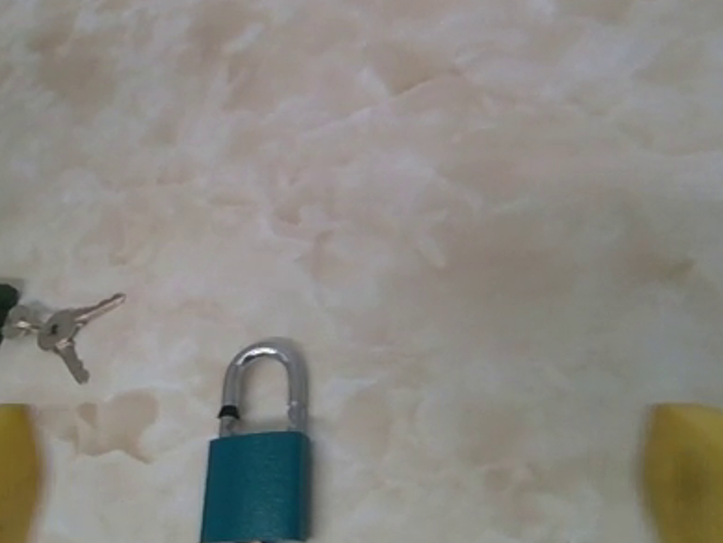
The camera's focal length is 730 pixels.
More than 2 cm wide: is that true of the teal padlock at x=259, y=473?
Answer:
Yes.
Looking at this photo, what's the depth of the key at x=58, y=335?
Answer:
32.7 cm.
Next, the distance between the teal padlock at x=259, y=473 and the key at x=58, y=335.
Answer:
13.1 cm.
